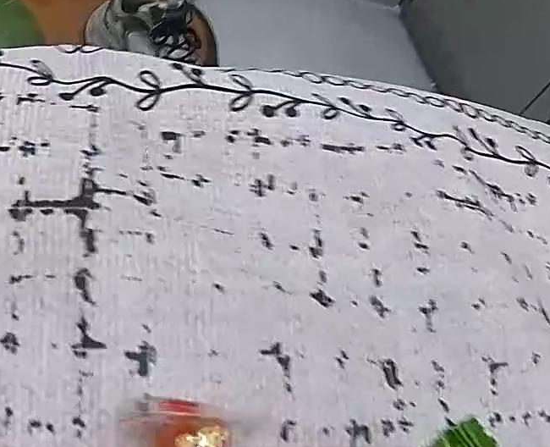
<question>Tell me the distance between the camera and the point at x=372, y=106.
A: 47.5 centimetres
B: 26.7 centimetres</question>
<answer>B: 26.7 centimetres</answer>
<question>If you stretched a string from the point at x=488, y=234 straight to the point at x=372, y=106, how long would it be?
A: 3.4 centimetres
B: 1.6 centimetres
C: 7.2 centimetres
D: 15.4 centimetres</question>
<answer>C: 7.2 centimetres</answer>
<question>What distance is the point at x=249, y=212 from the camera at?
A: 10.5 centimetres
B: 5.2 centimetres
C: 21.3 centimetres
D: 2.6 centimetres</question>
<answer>C: 21.3 centimetres</answer>
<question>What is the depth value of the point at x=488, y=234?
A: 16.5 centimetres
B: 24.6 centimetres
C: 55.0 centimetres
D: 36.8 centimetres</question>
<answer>B: 24.6 centimetres</answer>
